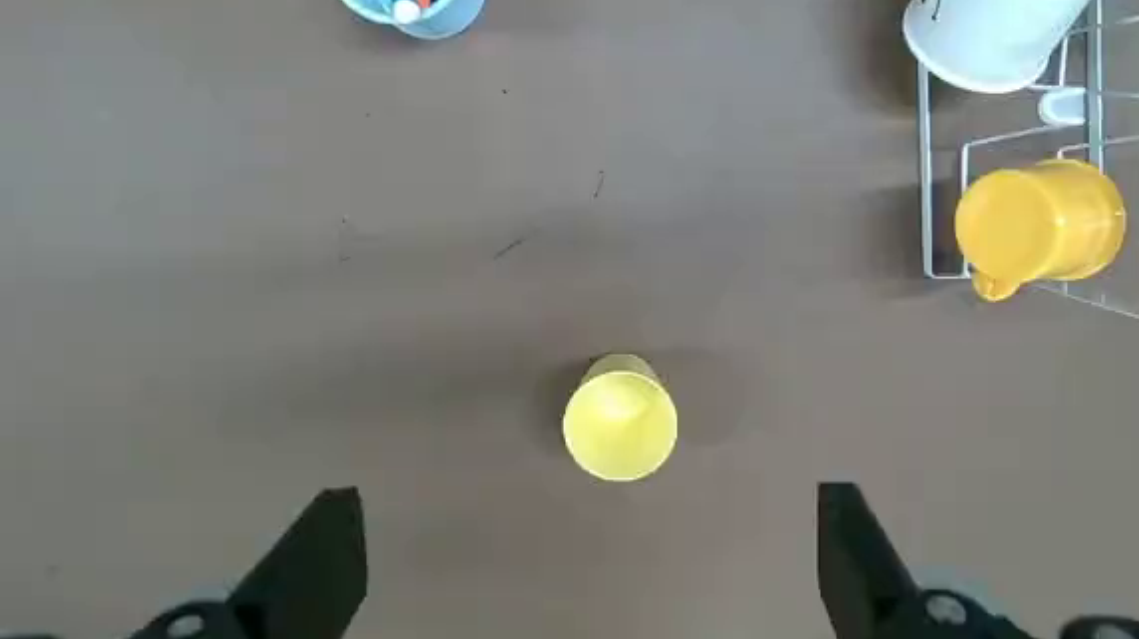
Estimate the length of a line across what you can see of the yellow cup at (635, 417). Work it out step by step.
True size ≈ 7.7 cm
Opposite edges: (562, 417), (678, 417)
Size in the image = 678 - 562 = 116 px
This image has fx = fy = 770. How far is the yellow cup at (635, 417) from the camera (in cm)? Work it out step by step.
Depth = focal length × true size / size in the image = 770 × 7.7 / 116 = 51.1 cm
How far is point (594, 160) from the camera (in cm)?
57.4
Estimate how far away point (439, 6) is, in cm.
47.0
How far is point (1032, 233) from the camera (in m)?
0.428
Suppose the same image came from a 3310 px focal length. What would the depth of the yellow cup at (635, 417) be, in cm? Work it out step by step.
Depth = focal length × true size / size in the image = 3310 × 7.7 / 116 = 219.7 cm
